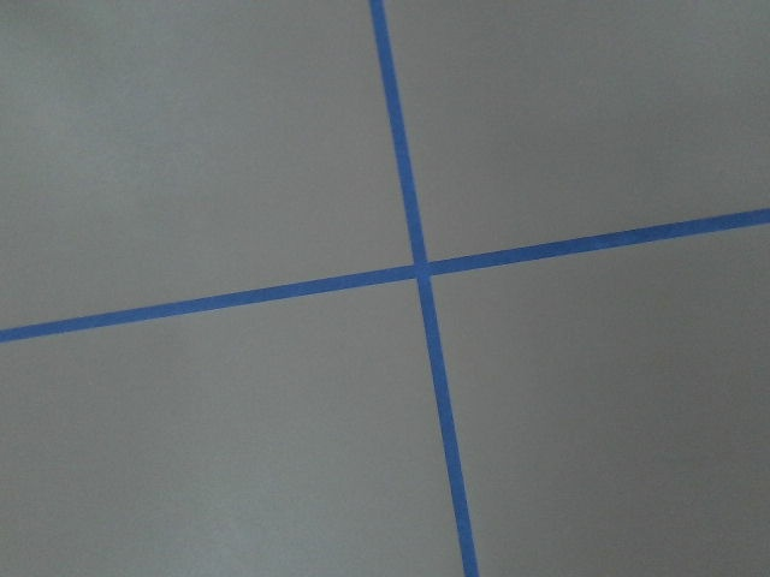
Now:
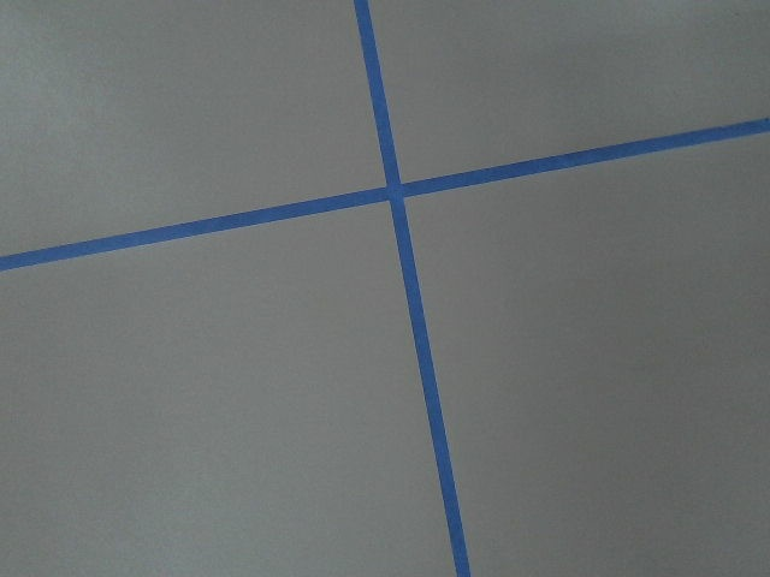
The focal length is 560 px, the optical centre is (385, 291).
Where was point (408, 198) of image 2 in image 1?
[435, 276]
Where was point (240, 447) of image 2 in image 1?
[264, 515]
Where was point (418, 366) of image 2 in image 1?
[440, 447]
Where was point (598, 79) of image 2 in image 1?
[640, 155]
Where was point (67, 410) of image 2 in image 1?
[108, 468]
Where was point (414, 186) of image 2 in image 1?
[441, 265]
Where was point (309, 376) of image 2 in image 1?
[333, 451]
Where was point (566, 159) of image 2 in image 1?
[602, 239]
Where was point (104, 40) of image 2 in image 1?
[147, 117]
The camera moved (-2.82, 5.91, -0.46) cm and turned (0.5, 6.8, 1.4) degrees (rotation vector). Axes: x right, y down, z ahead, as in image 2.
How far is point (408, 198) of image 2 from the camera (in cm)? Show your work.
Match in image 1: (435, 276)
Lens distortion: small
Corrected for the turn = (435, 276) rotated by (-0.5, -6.8, -1.4) degrees = (368, 281)
Parallax in y = 281 - 198 = 83 px
Pixels from centre = 281 - 291 = -10 px
Depth = (focal length * move down - pixels from centre * move ahead) / parallax = (560 * 5.91 - (-10) * (-0.46)) / 83 = (3309.6 - 4.6) / 83 = 3305 / 83 = 39.8 cm
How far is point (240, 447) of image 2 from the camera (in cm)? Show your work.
Match in image 1: (264, 515)
Lens distortion: small
Corrected for the turn = (264, 515) rotated by (-0.5, -6.8, -1.4) degrees = (198, 532)
Parallax in y = 532 - 447 = 85 px
Pixels from centre = 532 - 291 = 241 px
Depth = (focal length * move down - pixels from centre * move ahead) / parallax = (560 * 5.91 - 241 * (-0.46)) / 85 = (3309.6 - (-110.86)) / 85 = 3420.46 / 85 = 40.2 cm
